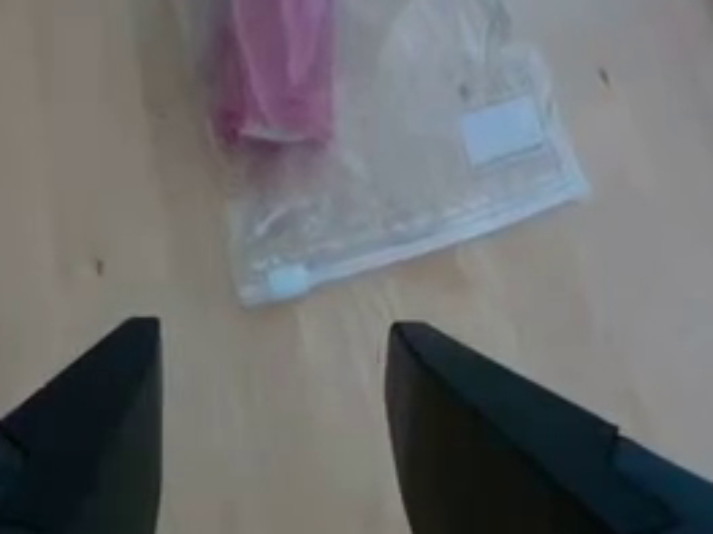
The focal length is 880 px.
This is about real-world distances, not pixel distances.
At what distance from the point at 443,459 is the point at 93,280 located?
0.805 ft

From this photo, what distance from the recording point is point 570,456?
2.93 inches

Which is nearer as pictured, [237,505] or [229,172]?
[237,505]

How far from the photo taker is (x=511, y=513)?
77 millimetres

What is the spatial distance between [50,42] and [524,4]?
0.218 meters

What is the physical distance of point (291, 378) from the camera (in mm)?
327

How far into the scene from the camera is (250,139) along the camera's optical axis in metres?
0.350

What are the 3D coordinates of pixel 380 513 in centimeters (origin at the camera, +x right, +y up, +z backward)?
(0.7, -8.7, -32.4)

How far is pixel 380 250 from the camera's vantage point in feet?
1.166

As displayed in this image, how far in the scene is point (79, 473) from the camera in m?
0.065

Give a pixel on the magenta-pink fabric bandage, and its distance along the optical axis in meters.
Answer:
(272, 50), 0.336 meters

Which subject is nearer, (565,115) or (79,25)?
(79,25)

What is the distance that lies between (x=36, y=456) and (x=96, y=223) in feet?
0.865

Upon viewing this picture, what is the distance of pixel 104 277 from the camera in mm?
314

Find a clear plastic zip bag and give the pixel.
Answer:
[443, 120]

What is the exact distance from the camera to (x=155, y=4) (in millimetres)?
355

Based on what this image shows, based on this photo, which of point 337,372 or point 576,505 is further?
point 337,372

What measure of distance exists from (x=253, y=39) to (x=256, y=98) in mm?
23

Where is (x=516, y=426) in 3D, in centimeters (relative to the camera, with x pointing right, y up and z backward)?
(1.3, -1.3, -8.0)
